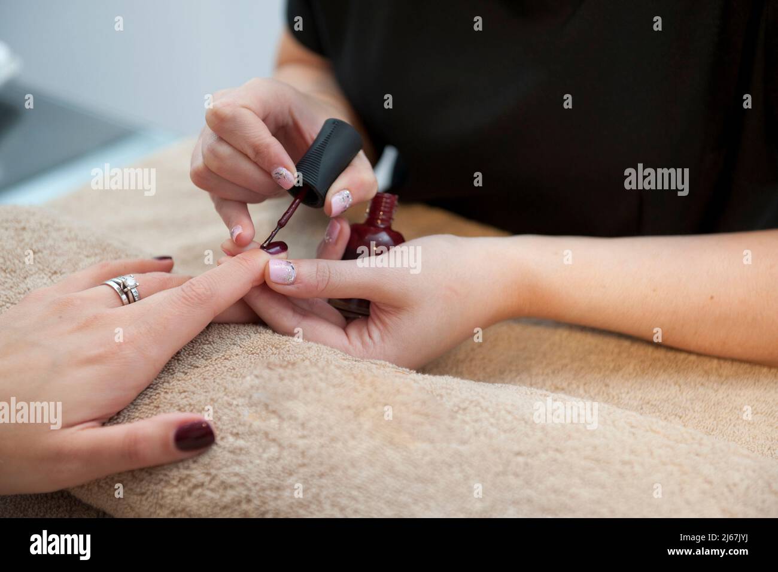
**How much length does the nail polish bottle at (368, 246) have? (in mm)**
54 mm

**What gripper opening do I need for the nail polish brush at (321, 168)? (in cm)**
1.6 cm

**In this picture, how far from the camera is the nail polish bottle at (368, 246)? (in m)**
0.391 m

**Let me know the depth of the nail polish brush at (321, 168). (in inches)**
14.9 in

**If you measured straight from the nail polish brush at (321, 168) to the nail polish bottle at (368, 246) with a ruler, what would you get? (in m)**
0.038 m

